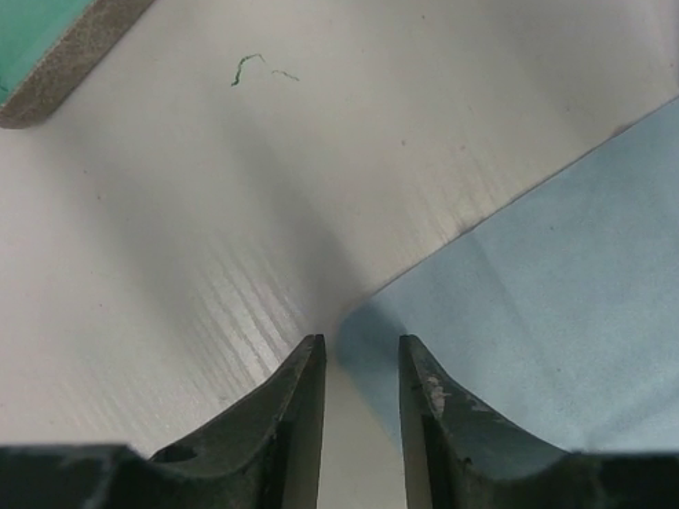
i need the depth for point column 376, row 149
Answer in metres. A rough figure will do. Roughly 0.15 m.
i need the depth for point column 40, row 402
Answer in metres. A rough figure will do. Roughly 0.15 m.
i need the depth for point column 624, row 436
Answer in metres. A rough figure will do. Roughly 0.15 m.
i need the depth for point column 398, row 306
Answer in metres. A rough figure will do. Roughly 0.15 m.
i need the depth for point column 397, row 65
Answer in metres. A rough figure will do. Roughly 0.15 m.
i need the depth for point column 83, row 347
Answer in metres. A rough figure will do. Roughly 0.15 m.
